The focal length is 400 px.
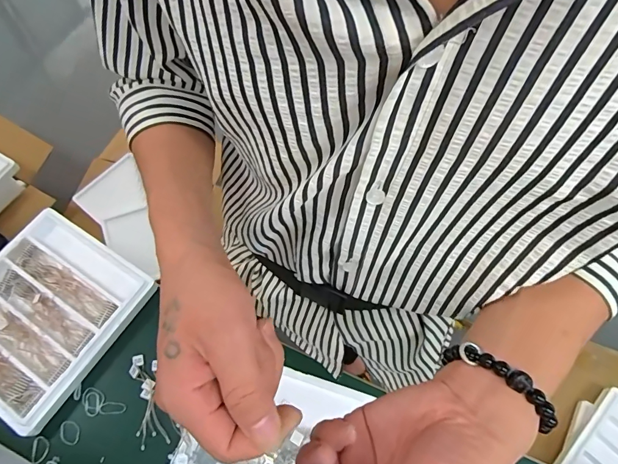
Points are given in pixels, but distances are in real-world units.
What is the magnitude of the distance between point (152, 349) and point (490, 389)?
0.51 meters

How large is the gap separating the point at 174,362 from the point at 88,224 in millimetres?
1172

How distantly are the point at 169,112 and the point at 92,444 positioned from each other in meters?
0.49

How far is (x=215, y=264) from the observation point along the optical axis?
225 millimetres

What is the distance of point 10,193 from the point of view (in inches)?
44.18

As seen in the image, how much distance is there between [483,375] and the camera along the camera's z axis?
0.26 metres

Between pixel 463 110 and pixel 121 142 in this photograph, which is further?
pixel 121 142

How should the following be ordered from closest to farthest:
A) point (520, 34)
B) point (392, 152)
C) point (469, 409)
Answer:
point (520, 34) → point (392, 152) → point (469, 409)

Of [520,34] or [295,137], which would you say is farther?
[295,137]

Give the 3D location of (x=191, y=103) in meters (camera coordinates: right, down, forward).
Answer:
(-0.105, -0.114, 0.344)

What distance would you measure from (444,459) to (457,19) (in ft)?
0.68

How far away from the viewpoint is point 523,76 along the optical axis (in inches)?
6.71

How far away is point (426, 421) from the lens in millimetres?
246

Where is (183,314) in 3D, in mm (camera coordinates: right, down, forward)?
(-68, 45, 209)

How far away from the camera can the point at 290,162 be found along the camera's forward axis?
26.3 cm

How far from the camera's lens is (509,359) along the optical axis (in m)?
0.27

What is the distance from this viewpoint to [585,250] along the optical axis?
0.803 ft

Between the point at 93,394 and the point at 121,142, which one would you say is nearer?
the point at 93,394

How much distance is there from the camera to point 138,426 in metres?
0.54

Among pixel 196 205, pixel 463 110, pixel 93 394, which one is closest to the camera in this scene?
pixel 463 110

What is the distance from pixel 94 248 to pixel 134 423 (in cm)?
28.4

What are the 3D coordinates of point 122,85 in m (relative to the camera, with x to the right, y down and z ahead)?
(-0.164, -0.129, 0.333)

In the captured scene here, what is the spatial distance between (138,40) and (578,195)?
1.065ft
